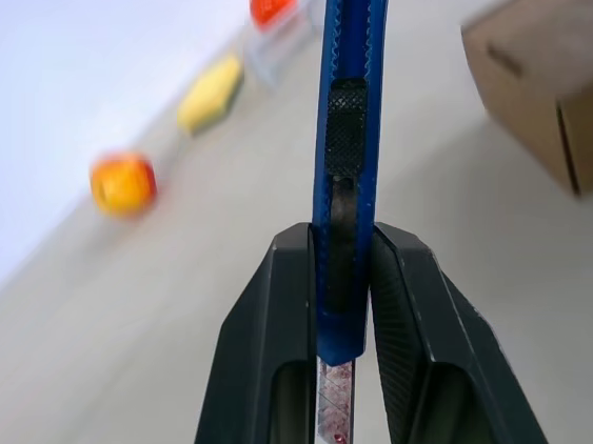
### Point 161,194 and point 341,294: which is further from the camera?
Point 161,194, by depth.

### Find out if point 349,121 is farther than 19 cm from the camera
No

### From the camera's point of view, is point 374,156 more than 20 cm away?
No

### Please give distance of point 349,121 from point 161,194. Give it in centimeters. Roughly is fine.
My estimate is 43 cm.

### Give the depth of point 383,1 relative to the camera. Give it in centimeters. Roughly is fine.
Close to 8 cm.

